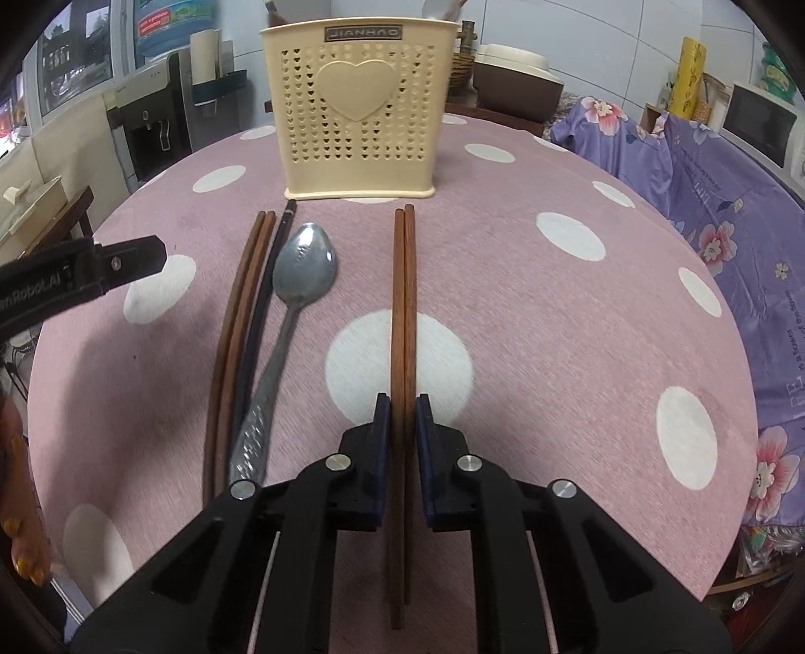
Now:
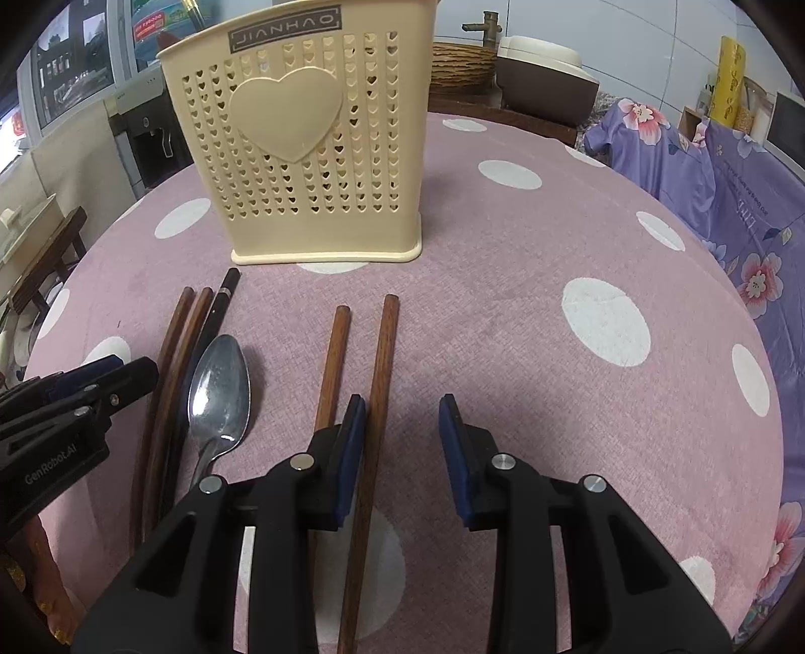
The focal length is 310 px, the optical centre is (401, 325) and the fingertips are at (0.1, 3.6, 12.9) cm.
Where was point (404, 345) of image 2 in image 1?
[435, 237]
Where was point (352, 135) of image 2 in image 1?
[399, 107]
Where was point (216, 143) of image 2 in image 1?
[298, 102]
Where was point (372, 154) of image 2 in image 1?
[410, 120]
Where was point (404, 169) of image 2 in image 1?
[429, 132]
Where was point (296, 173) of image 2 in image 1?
[356, 129]
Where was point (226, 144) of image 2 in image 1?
[306, 103]
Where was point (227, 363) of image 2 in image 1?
[314, 239]
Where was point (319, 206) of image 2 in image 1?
[368, 154]
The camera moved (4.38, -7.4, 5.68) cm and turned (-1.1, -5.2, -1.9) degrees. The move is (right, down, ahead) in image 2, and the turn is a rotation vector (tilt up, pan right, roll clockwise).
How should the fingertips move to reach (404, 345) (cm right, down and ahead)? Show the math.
Same point in image 1: (435, 237)
Lens distortion: small
With the camera's turn undone = (435, 237) rotated by (1.1, 5.2, 1.9) degrees = (467, 231)
Shift in y = 231 - 345 = -114 px
Pixels from centre = 231 - 325 = -94 px
Depth = (focal length · move down - pixels from centre · move ahead) / shift = (310 · (-7.4) - (-94) · 5.68) / (-114) = (-2294 - (-533.92)) / (-114) = -1760.08 / (-114) = 15.4 cm
Right of the camera = (x - centre x) · depth / focal length = (404 - 401) · 15.4 / 310 = 0.1 cm
Down from the camera = (y - centre y) · depth / focal length = (345 - 325) · 15.4 / 310 = 1.0 cm
From the fingertips = (right, down, depth) - fingertips = (0.1, 1.0, 15.4) - (0.1, 3.6, 12.9) = (0.0, -2.6, 2.5) cm
Would the fingertips close on that exact spot? no
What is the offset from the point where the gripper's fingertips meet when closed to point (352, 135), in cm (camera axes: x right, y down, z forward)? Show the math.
Same point in image 1: (399, 107)
Lens distortion: too large to triangulate
Depth by eye ≈ 12.8 cm
Right of the camera ≈ -2.4 cm
Down from the camera ≈ -9.2 cm
From the fingertips = (right, down, depth) - fingertips = (-2.4, -9.2, 12.8) - (0.1, 3.6, 12.9) = (-2.5, -12.8, -0.1) cm
Would the fingertips close on that exact spot? no
